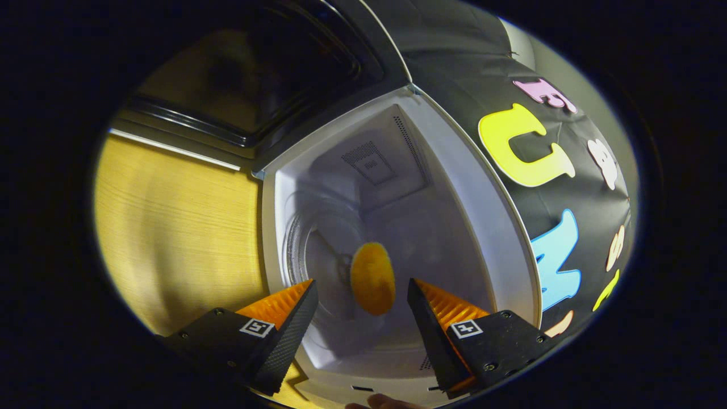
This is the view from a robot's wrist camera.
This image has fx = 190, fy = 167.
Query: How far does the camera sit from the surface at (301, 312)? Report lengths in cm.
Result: 9.9cm.
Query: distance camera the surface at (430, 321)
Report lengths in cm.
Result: 8.3cm.
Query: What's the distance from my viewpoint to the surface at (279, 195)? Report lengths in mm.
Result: 181mm.
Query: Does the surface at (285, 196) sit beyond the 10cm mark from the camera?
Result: Yes.
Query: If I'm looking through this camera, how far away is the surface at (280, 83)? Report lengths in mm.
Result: 110mm.
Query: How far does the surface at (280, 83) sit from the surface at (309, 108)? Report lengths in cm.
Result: 4.5cm.
